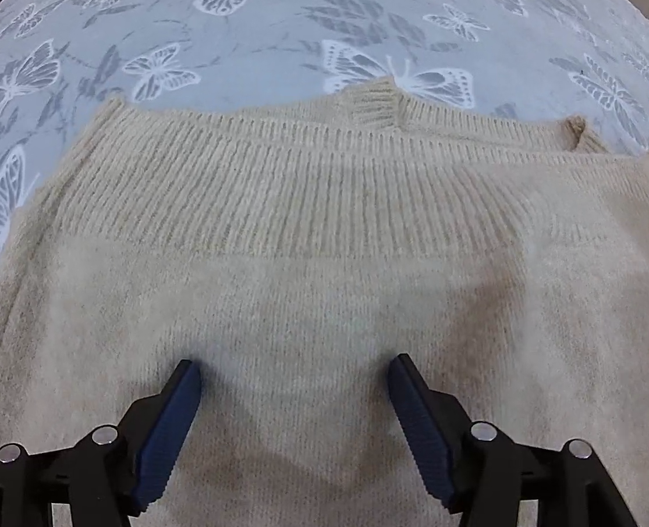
Operator: The cream knitted sweater seen at (293,251) nearer to the lens than the surface at (412,184)?
Robot: Yes.
Operator: Which is the more faraway one, the surface at (451,122) or the surface at (405,246)?
Robot: surface at (451,122)
Operator: From the camera's point of view, is the surface at (582,303) more than 12 in away?
Robot: No.
Operator: How far away from the viewer does the surface at (351,422) sit? [inches]
Robot: 4.3
Operator: What's the depth of the surface at (109,113) in this frame? [inches]
Robot: 5.8
Operator: Guess how far the surface at (256,78) is from the lens. [inches]
Robot: 8.2
